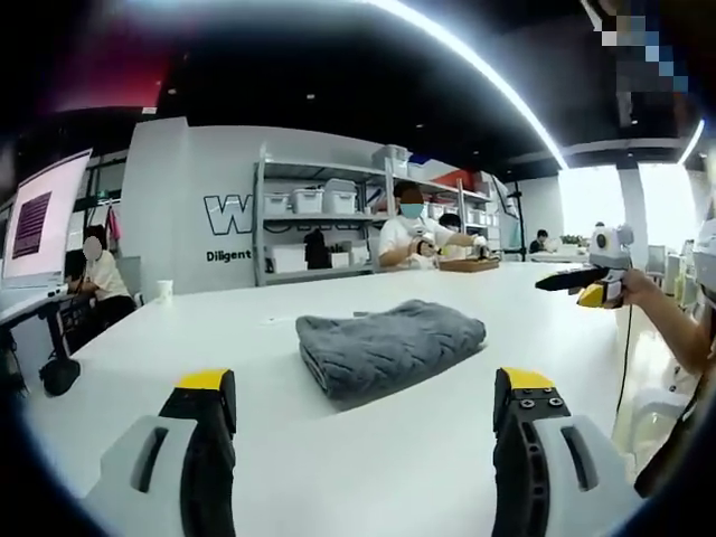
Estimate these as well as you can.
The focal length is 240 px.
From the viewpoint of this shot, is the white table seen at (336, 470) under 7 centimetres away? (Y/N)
N
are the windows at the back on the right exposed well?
no, they're blown out to white
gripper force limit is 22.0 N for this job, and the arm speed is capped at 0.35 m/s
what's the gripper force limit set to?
22.0 N
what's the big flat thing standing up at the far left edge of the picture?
it's a screen showing a pale pink display with a dark block on it.
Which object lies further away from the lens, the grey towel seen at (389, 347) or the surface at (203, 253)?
the surface at (203, 253)
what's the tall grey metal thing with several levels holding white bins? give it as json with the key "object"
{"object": "shelving unit"}
